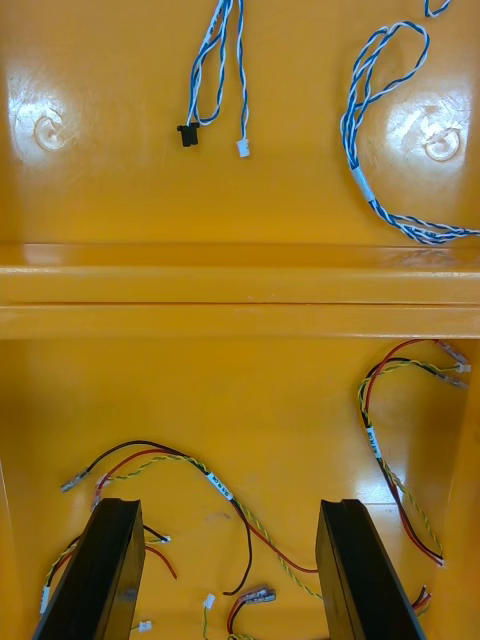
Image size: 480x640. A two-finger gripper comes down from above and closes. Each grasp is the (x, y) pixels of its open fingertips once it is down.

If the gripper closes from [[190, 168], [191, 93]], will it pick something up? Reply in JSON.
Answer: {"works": false, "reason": "slips"}

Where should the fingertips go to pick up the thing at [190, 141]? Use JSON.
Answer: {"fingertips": [[156, 128], [219, 133]]}

